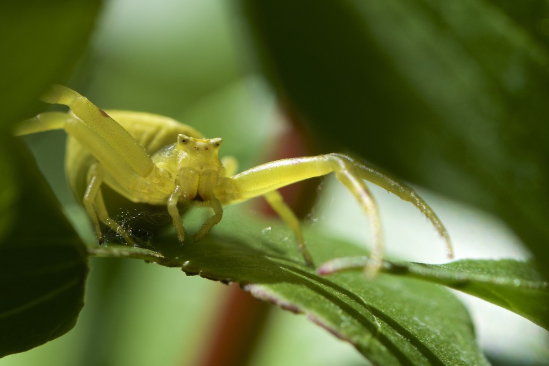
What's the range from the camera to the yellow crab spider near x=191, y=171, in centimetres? Around 4.0 centimetres.
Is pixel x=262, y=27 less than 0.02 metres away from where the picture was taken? no
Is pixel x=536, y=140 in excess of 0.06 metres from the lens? no
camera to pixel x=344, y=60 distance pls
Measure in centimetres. That's 4.0 centimetres.
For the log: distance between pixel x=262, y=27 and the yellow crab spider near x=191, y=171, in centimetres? Roughly 0.7 centimetres.
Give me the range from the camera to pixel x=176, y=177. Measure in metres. That's 0.040 metres.
